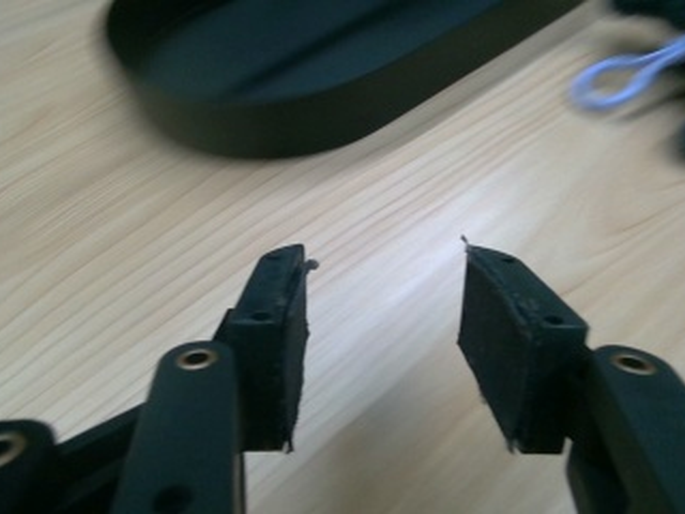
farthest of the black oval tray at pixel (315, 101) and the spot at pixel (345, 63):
The spot at pixel (345, 63)
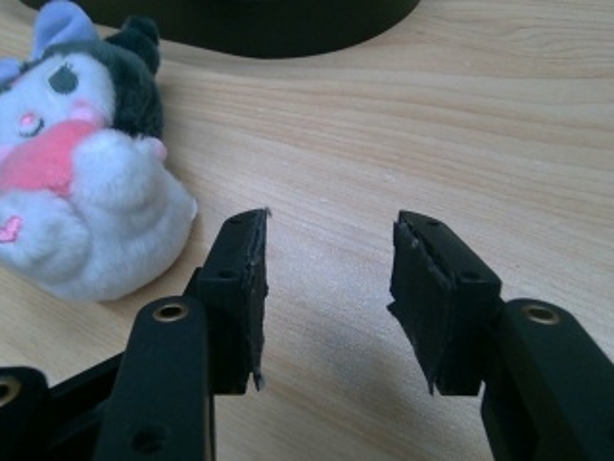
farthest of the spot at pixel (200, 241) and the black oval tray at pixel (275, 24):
The black oval tray at pixel (275, 24)
